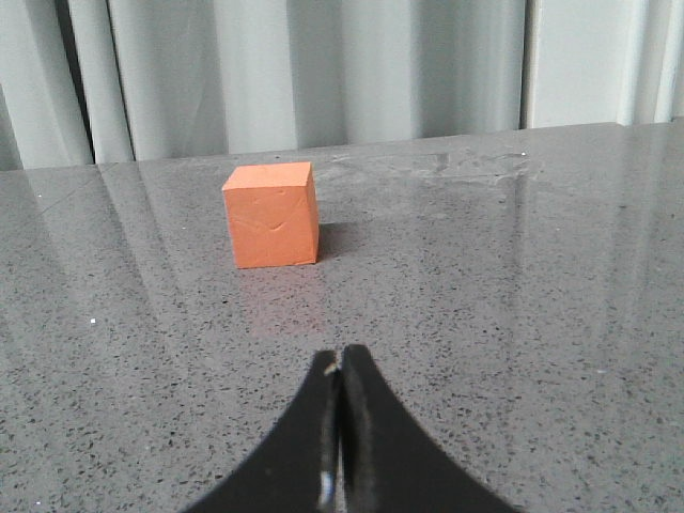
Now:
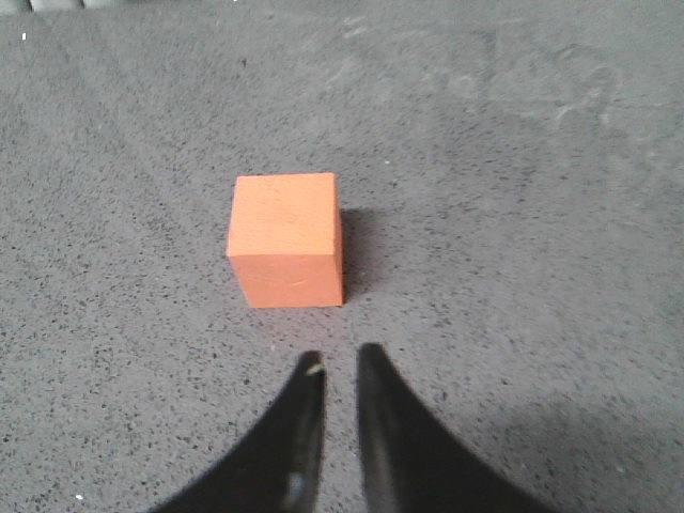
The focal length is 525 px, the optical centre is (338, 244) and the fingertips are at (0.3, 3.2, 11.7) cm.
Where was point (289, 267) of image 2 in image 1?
[270, 204]
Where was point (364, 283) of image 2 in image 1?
[336, 253]
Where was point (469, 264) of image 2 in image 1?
[425, 240]
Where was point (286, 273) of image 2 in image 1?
[268, 213]
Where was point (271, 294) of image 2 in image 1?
[255, 245]
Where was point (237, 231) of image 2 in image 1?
[232, 181]
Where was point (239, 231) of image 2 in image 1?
[234, 180]
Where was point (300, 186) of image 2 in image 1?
[285, 167]
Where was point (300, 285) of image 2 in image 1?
[279, 232]
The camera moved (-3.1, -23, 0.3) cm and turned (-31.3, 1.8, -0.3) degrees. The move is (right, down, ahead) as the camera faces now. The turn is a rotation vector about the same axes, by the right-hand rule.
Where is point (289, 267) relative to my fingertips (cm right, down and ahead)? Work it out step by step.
Match in image 1: (270, 204)
Lens distortion: small
Without the rotation = (270, 204) rotated by (31.3, -1.8, 0.3) degrees = (236, -134)
Parallax in y = -134 - 267 = -401 px
Pixels from centre = -134 - 244 = -378 px
Depth = (focal length * move down - pixels from centre * move ahead) / parallax = (525 * (-23) - (-378) * 0.3) / (-401) = (-12075 - (-113.4)) / (-401) = -11961.6 / (-401) = 29.8 cm
Right of the camera = (x - centre x) * depth / focal length = (289 - 338) * 29.8 / 525 = -2.8 cm
Down from the camera = (y - centre y) * depth / focal length = (267 - 244) * 29.8 / 525 = 1.3 cm
From the fingertips = (right, down, depth) - fingertips = (-2.8, 1.3, 29.8) - (0.3, 3.2, 11.7) = (-3.1, -1.9, 18.1) cm
Would the fingertips close on that exact spot? no
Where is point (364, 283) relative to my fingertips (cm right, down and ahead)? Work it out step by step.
Match in image 1: (336, 253)
Lens distortion: small
Without the rotation = (336, 253) rotated by (31.3, -1.8, 0.3) degrees = (318, -63)
Parallax in y = -63 - 283 = -346 px
Pixels from centre = -63 - 244 = -307 px
Depth = (focal length * move down - pixels from centre * move ahead) / parallax = (525 * (-23) - (-307) * 0.3) / (-346) = (-12075 - (-92.1)) / (-346) = -11982.9 / (-346) = 34.6 cm
Right of the camera = (x - centre x) * depth / focal length = (364 - 338) * 34.6 / 525 = 1.7 cm
Down from the camera = (y - centre y) * depth / focal length = (283 - 244) * 34.6 / 525 = 2.6 cm
From the fingertips = (right, down, depth) - fingertips = (1.7, 2.6, 34.6) - (0.3, 3.2, 11.7) = (1.4, -0.6, 22.9) cm
Would the fingertips close on that exact spot? no
